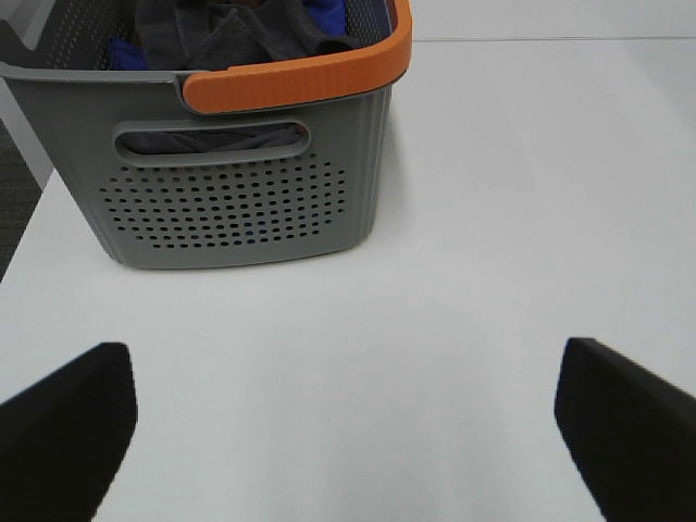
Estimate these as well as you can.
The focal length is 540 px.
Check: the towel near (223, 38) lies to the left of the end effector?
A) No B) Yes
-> B
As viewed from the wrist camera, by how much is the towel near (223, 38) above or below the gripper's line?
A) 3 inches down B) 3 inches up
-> B
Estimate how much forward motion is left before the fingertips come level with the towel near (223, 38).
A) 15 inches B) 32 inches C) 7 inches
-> A
